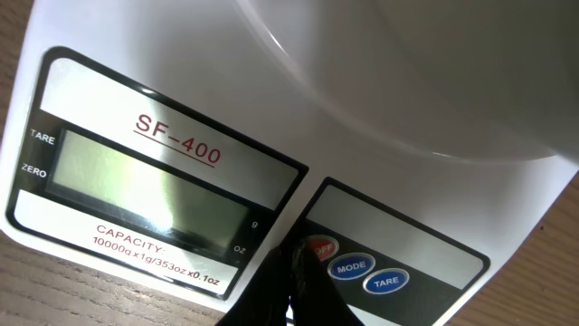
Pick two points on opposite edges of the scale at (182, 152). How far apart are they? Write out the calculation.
Actual size ≈ 15.1 cm
Opposite edges: (16, 80), (516, 248)
Apparent size = √((516 − 16)² + (248 − 80)²) = 527 px
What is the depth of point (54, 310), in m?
0.11
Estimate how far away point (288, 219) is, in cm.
8.8
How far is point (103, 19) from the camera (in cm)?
6.5
